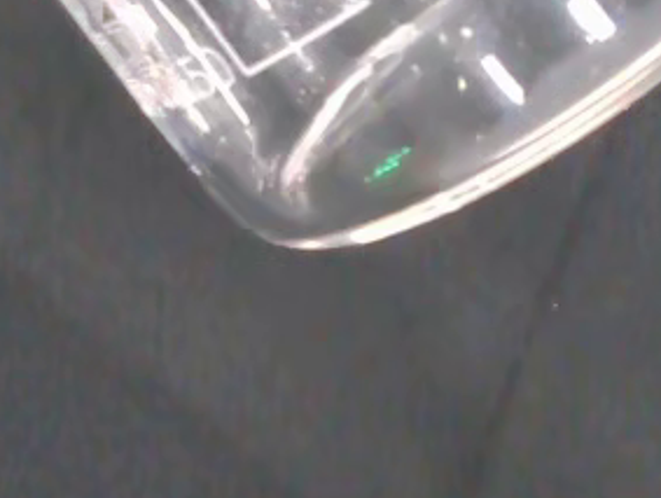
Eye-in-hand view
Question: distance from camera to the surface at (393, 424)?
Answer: 31.9 centimetres.

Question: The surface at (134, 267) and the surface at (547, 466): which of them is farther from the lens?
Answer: The surface at (547, 466).

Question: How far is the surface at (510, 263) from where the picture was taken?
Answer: 34.6 centimetres.

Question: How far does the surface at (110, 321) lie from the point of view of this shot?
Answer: 28.0 centimetres.

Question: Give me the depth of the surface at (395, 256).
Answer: 32.6 centimetres.

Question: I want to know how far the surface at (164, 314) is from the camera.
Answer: 28.8 centimetres.

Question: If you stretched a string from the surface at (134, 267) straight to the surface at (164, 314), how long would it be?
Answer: 1.2 centimetres.

